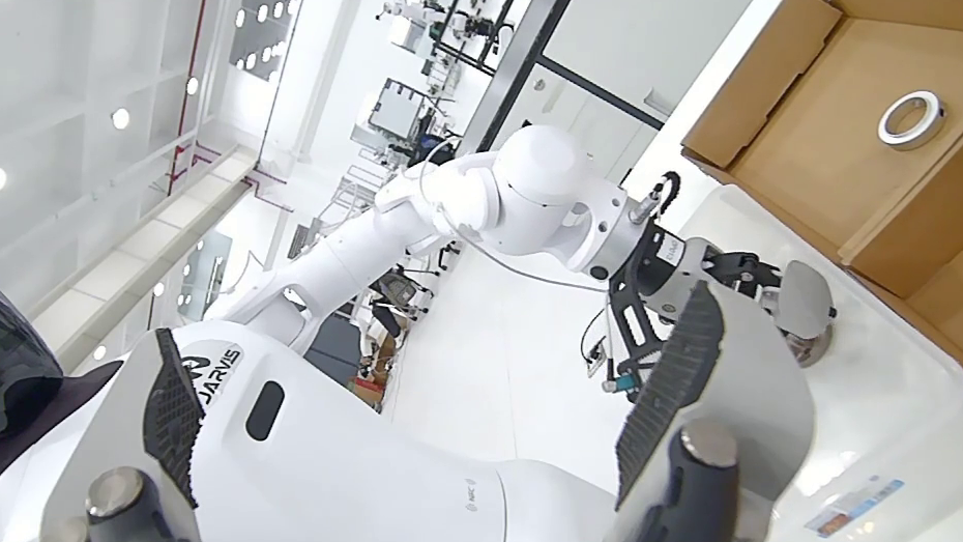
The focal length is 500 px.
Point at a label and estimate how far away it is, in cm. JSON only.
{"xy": [861, 501], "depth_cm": 33.3}
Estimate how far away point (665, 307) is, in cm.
41.4
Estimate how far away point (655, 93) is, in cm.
100.4
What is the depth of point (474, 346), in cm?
386.8
